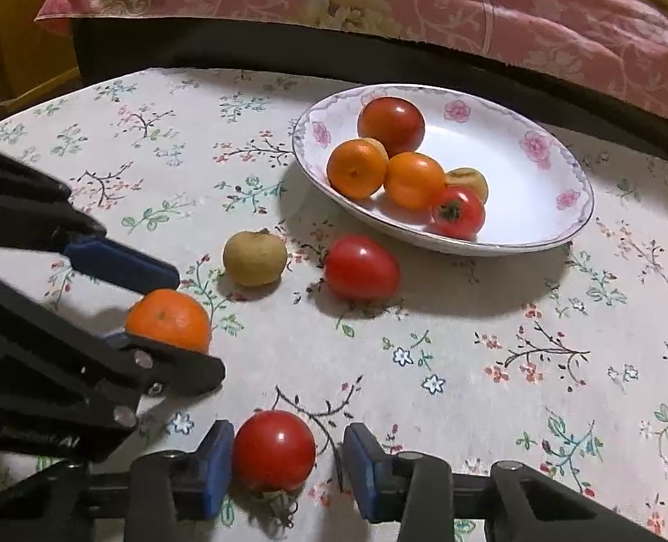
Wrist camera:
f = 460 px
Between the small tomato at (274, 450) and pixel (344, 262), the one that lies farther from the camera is pixel (344, 262).
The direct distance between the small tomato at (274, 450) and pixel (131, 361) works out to 5 centimeters.
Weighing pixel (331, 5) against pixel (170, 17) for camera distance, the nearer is pixel (331, 5).
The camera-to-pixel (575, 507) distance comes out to 6 centimeters.
